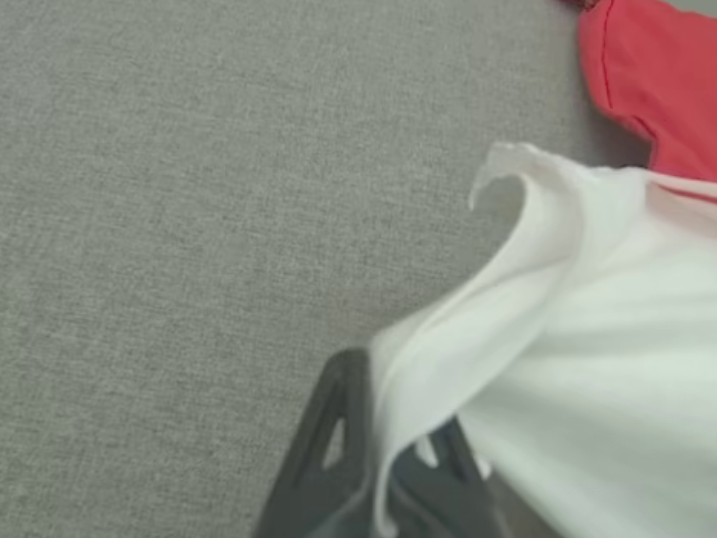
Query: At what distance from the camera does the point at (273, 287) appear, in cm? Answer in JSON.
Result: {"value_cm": 22}
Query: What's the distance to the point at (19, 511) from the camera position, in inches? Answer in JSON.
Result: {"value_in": 7}
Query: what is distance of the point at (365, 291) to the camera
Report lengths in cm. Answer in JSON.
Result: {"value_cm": 23}
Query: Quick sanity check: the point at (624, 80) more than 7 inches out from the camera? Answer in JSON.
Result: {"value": true}
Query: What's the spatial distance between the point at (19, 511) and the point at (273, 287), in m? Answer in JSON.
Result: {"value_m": 0.09}
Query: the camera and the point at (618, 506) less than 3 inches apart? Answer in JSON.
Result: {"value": false}
